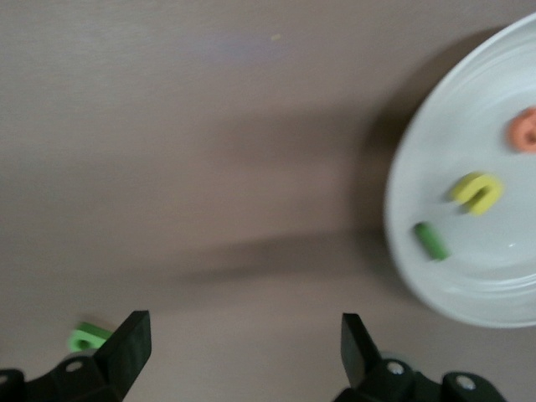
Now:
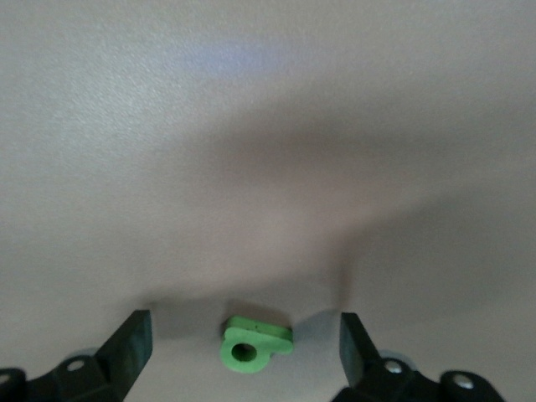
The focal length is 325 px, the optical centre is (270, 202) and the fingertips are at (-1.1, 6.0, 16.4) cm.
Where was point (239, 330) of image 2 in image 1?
[82, 332]
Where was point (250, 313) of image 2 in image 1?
[94, 322]
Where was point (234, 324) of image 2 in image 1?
[80, 328]
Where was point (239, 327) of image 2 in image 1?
[82, 330]
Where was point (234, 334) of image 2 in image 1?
[79, 334]
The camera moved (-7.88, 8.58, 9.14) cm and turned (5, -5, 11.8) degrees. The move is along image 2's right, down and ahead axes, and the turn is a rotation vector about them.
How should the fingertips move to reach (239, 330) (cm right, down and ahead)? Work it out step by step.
In image 1: (82, 332)
Lens distortion: small
Without the rotation = (82, 332) rotated by (-5, 5, -11.8) degrees = (144, 393)
Parallax in x = 144 - 239 = -95 px
Pixels from centre = 144 - 270 = -126 px
Depth = (focal length · move right - pixels from centre · move ahead) / parallax = (325 · (-7.88) - (-126) · 9.14) / (-95) = (-2561 - (-1151.64)) / (-95) = -1409.36 / (-95) = 14.8 cm
Right of the camera = (x - centre x) · depth / focal length = (239 - 270) · 14.8 / 325 = -1.4 cm
Down from the camera = (y - centre y) · depth / focal length = (330 - 202) · 14.8 / 325 = 5.8 cm
From the fingertips = (right, down, depth) - fingertips = (-1.4, 5.8, 14.8) - (-1.1, 6.0, 16.4) = (-0.3, -0.2, -1.6) cm
Is that point where the fingertips would close? yes
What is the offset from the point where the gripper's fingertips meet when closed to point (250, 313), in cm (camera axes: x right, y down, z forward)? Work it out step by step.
In image 1: (94, 322)
Lens distortion: small
Without the rotation = (94, 322) rotated by (-5, 5, -11.8) degrees = (153, 381)
Parallax in x = 153 - 250 = -97 px
Pixels from centre = 153 - 270 = -117 px
Depth = (focal length · move right - pixels from centre · move ahead) / parallax = (325 · (-7.88) - (-117) · 9.14) / (-97) = (-2561 - (-1069.38)) / (-97) = -1491.62 / (-97) = 15.4 cm
Right of the camera = (x - centre x) · depth / focal length = (250 - 270) · 15.4 / 325 = -0.9 cm
Down from the camera = (y - centre y) · depth / focal length = (313 - 202) · 15.4 / 325 = 5.3 cm
From the fingertips = (right, down, depth) - fingertips = (-0.9, 5.3, 15.4) - (-1.1, 6.0, 16.4) = (0.2, -0.7, -1.0) cm
Is that point where the fingertips would close? yes
